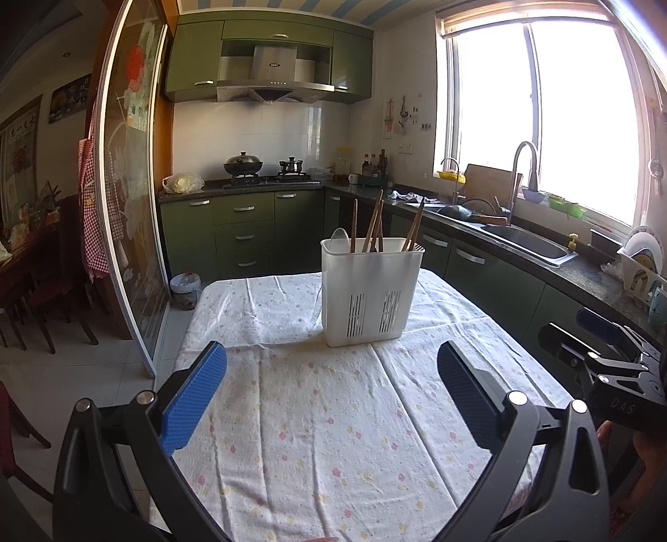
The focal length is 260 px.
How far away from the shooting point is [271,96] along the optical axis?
68.80 inches

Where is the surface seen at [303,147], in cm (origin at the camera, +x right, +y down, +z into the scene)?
(-26.9, -121.3, 226.4)

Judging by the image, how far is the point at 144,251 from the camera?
4.022 ft

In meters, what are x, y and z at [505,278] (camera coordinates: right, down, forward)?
(0.548, 0.018, 0.674)

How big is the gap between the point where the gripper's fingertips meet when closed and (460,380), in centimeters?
6.8

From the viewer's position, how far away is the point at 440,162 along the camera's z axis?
1.561m

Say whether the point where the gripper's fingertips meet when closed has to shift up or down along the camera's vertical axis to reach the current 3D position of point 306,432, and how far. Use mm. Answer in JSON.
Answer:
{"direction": "down", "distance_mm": 146}

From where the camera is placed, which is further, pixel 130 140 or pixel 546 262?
pixel 130 140

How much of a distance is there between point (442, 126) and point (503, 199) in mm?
776

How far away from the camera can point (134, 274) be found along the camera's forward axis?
104.1cm

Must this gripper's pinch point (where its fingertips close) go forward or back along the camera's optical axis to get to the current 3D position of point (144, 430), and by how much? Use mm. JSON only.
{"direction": "back", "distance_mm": 81}

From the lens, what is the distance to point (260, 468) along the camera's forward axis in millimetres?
201

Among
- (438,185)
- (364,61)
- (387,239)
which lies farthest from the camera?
(364,61)

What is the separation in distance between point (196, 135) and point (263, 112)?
2.121ft

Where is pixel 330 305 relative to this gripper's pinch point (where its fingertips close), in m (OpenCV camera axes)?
(0.000, 0.011, 0.228)

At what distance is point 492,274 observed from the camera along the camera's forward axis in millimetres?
718

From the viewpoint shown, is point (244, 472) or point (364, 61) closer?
point (244, 472)

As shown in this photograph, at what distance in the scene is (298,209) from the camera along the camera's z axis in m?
1.938

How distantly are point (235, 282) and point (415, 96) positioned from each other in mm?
1868

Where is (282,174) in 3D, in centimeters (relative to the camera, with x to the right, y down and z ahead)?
(-40.8, -83.6, 203.4)

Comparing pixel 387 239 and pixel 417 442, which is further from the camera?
pixel 387 239

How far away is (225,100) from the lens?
174.4 cm

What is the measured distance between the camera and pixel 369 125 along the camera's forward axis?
2.065m

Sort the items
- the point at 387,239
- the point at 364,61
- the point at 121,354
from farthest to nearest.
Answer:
1. the point at 364,61
2. the point at 121,354
3. the point at 387,239

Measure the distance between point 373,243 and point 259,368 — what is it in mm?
241

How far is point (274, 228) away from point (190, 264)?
0.722 m

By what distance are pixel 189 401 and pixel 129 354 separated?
5.369ft
